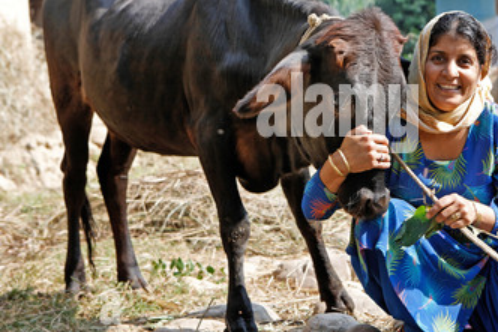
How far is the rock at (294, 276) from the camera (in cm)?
478.9
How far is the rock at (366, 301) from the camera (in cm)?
418.4
